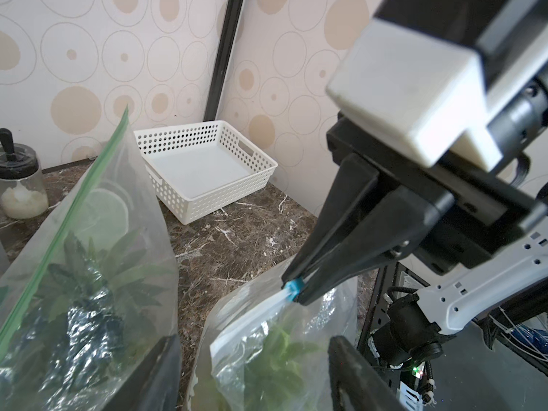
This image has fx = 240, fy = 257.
farther of the point at (x=319, y=8) and the point at (x=443, y=188)	the point at (x=319, y=8)
camera-to-point at (x=135, y=113) distance	647 mm
true distance the point at (x=319, y=8) to the point at (x=135, y=113)	543 mm
excess range of the point at (x=539, y=345) relative to the point at (x=75, y=272)	566 mm
